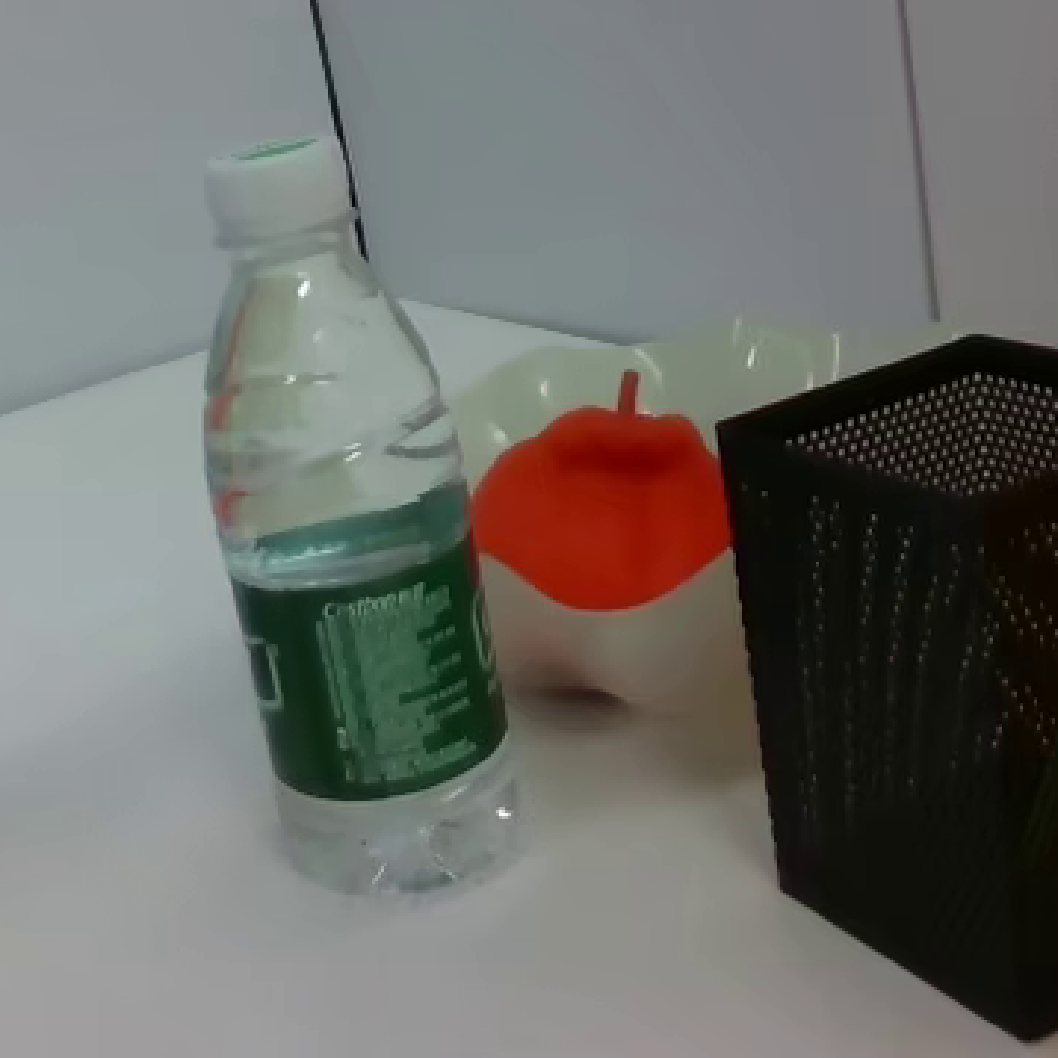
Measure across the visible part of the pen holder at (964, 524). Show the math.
True size ≈ 13.4 cm
Opposite edges: (957, 344), (957, 997)
Apparent size = 997 - 344 = 653 px
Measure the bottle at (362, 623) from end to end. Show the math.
True size ≈ 17.8 cm
Opposite edges: (273, 142), (413, 892)
Apparent size = sqrt((413 - 273)^2 + (892 - 142)^2) = 763 px
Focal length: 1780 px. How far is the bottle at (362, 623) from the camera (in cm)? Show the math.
Depth = focal length * true size / apparent size = 1780 * 17.8 / 763 = 41.5 cm
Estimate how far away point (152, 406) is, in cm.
89.6
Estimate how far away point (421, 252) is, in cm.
96.6
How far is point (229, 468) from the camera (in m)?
0.409
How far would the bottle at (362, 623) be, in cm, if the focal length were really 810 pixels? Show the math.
Depth = focal length * true size / apparent size = 810 * 17.8 / 763 = 18.9 cm
